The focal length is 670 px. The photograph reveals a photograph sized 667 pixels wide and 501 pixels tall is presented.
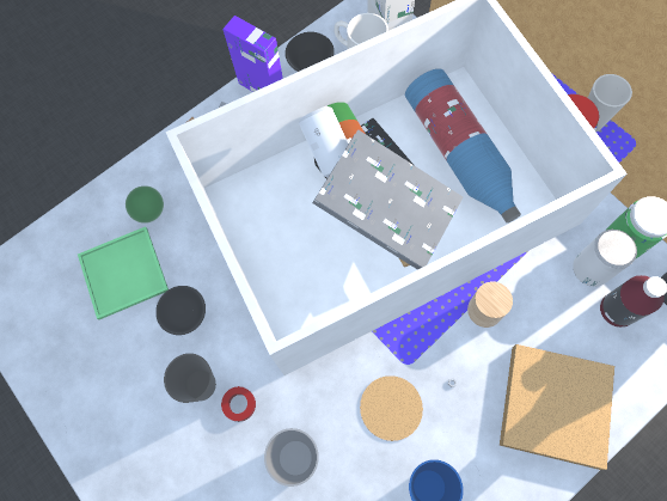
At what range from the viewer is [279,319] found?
3.882 ft

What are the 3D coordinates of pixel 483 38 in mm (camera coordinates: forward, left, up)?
(1200, -273, 385)

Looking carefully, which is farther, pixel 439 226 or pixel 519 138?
pixel 519 138

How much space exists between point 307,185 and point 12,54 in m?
1.47

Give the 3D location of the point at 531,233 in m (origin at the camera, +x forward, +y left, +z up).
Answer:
(1.079, -0.317, 0.028)

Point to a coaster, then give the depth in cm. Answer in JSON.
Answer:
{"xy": [391, 408], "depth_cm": 113.2}

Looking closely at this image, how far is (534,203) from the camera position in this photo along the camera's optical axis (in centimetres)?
123.8

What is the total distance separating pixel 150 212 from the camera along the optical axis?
119.8 centimetres

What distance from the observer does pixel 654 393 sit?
113.4cm

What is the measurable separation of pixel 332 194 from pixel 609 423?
1.870 ft

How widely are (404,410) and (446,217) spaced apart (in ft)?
1.08

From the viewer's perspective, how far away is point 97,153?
204.7 cm

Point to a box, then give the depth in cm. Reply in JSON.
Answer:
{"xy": [558, 407], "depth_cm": 110.0}

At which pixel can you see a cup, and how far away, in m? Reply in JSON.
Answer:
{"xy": [435, 488], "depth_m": 1.093}

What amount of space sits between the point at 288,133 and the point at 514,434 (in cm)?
64.7

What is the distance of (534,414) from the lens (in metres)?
1.10

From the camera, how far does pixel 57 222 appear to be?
125.4 centimetres

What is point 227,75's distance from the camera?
212.1 cm
